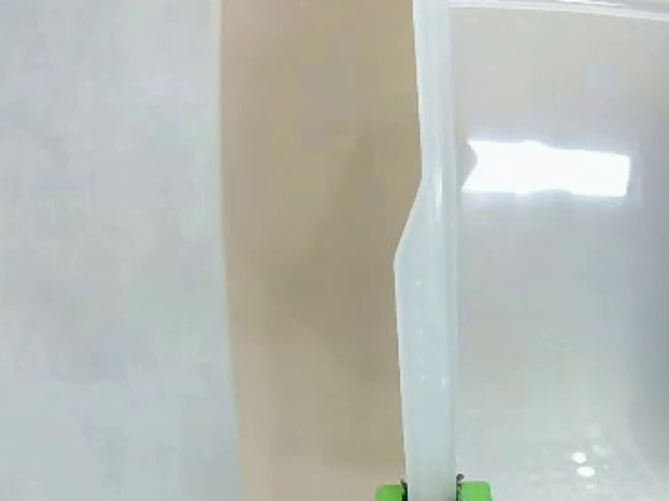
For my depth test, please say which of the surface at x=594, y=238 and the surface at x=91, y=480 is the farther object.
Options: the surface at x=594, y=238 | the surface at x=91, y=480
the surface at x=91, y=480
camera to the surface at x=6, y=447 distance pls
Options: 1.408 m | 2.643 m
1.408 m
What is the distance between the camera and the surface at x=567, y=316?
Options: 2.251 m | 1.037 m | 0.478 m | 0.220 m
0.220 m
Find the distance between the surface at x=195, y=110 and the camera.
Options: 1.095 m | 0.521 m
1.095 m
